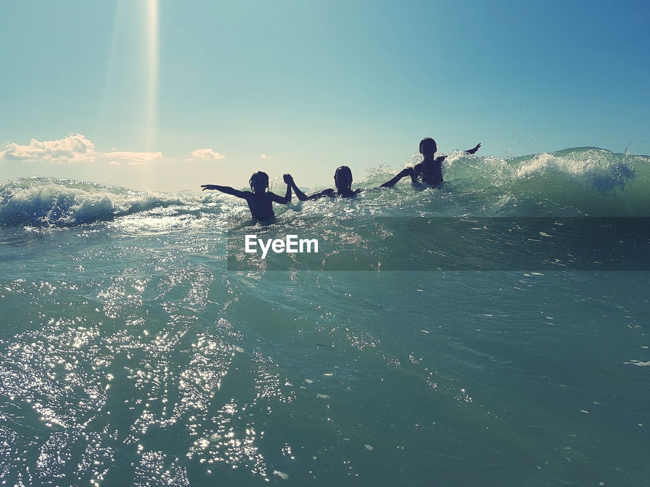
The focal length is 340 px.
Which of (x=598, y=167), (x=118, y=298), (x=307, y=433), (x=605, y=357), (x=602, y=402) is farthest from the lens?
(x=598, y=167)

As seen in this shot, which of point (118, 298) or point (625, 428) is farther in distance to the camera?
point (118, 298)

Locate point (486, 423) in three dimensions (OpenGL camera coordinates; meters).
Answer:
(1.10, -1.23, -2.34)

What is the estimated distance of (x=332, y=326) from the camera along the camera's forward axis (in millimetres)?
3736

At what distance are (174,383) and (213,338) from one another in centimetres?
72

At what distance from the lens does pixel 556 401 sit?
8.50 ft

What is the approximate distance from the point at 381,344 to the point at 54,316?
343cm

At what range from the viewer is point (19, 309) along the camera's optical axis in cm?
376

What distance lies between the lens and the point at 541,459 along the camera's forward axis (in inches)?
81.0

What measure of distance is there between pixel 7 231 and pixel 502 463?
13687mm

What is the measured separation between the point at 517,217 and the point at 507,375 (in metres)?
7.02

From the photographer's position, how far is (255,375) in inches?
109

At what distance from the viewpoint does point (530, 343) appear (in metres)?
3.46

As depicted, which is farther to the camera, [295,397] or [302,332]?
[302,332]

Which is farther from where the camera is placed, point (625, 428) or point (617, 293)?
point (617, 293)

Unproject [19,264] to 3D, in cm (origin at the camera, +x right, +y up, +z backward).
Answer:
(-538, -37, -605)

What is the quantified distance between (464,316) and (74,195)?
50.7ft

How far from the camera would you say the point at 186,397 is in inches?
98.0

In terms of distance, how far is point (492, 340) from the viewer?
351 centimetres

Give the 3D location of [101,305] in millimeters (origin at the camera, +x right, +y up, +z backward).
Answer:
(-2561, -712, -3939)

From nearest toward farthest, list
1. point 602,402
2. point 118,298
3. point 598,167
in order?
point 602,402, point 118,298, point 598,167

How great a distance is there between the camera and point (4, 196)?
547 inches

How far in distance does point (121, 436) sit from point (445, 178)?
1349 centimetres
